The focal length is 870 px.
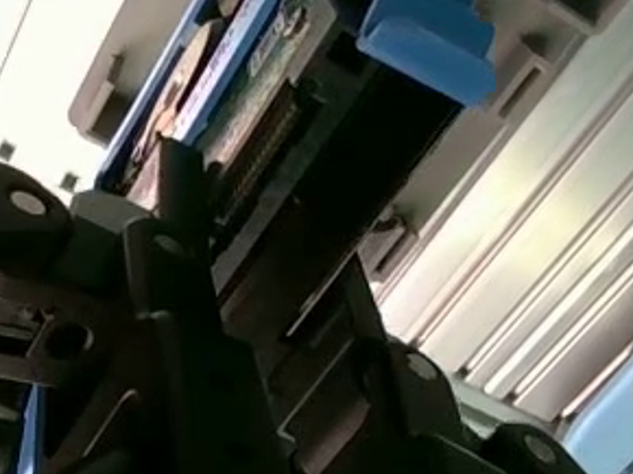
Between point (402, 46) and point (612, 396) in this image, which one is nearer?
point (402, 46)

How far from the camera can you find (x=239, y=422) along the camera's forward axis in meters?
0.09

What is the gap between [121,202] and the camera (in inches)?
5.09

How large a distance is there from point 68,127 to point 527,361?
1.052 ft

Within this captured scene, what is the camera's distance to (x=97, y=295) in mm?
107

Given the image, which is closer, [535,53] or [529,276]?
[535,53]

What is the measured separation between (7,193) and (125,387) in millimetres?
30

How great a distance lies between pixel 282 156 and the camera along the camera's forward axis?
13.4 centimetres

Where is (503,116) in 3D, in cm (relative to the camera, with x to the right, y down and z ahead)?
(9.2, -6.0, 46.2)

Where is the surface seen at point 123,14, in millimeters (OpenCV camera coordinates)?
(-99, -113, 438)

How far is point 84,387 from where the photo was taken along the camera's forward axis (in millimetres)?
110

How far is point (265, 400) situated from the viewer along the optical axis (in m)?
0.09

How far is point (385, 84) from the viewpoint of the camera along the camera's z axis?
13.0 cm

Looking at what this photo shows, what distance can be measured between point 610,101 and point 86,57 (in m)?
0.28

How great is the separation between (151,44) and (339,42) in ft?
1.10

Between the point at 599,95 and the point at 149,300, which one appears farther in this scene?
the point at 599,95

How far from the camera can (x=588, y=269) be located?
54.4 cm
